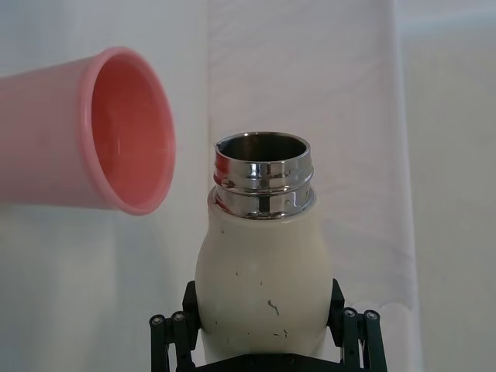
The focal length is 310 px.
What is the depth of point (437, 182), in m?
0.507
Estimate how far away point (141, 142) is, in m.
0.154
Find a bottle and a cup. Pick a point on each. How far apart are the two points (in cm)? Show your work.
Bottle: pixel (264, 275), depth ≈ 12.4 cm
Cup: pixel (88, 139), depth ≈ 9.5 cm
Offset across the image ≈ 7.6 cm
Depth offset = 12.4 - 9.5 = 2.9 cm
Total distance = sqrt(offset across the image^2 + depth offset^2) = sqrt(7.6^2 + 2.9^2) = 8.1 cm
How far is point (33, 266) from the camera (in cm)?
16.6
